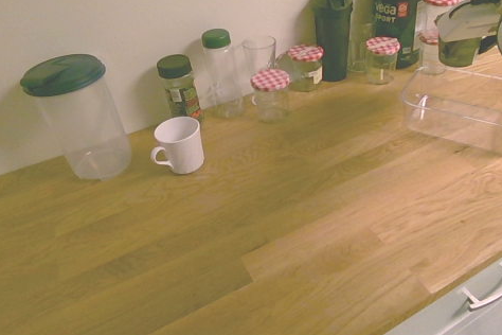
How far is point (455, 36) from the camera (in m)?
0.670
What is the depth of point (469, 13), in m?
0.621
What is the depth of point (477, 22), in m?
0.638
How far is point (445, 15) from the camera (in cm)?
65.8
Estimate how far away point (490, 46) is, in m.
0.763
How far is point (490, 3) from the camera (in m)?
0.613
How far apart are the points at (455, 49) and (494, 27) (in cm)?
8.4
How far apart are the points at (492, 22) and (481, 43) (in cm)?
13.8
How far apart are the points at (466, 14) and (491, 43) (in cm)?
16.9
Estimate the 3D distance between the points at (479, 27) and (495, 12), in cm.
3.6
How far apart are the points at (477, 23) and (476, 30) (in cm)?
1.8
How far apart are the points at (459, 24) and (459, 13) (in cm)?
1.8
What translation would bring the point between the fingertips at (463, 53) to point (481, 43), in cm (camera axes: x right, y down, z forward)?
3.0, -1.6, -1.1
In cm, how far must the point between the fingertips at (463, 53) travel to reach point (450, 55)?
4.7
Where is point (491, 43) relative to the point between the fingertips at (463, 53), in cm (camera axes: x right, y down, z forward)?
3.6, -0.9, -4.1
